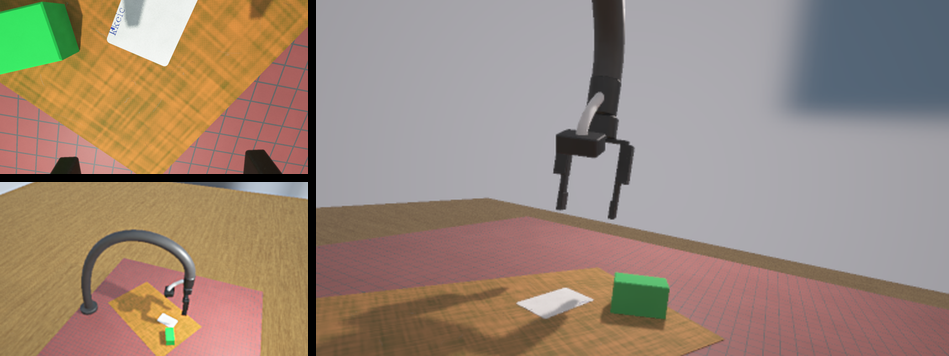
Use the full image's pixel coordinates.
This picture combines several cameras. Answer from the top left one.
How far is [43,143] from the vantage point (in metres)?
0.22

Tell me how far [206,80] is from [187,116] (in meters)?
0.04

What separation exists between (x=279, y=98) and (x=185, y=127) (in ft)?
0.29

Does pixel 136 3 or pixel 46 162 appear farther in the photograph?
pixel 46 162

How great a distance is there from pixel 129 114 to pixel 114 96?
0.069 feet

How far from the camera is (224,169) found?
9.04 inches

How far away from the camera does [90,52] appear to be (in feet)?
0.63

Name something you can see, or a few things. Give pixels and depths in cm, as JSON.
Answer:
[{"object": "card", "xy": [150, 27], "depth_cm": 18.6}, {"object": "block", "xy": [35, 36], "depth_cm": 14.8}]

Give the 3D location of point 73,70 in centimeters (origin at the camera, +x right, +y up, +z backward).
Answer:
(-6.7, 1.4, -19.7)

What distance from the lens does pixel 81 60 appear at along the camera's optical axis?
0.19 metres

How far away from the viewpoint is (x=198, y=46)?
19.2cm

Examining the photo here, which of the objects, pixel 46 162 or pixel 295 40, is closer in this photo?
pixel 295 40

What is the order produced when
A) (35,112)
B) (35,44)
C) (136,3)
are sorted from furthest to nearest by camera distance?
1. (35,112)
2. (136,3)
3. (35,44)

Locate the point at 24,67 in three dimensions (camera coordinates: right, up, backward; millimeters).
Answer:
(-85, 13, -154)

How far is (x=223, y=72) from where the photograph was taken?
7.82 inches

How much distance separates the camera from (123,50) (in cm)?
19.2

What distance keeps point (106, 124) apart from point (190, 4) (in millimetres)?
125

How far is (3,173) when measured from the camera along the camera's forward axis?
0.748ft
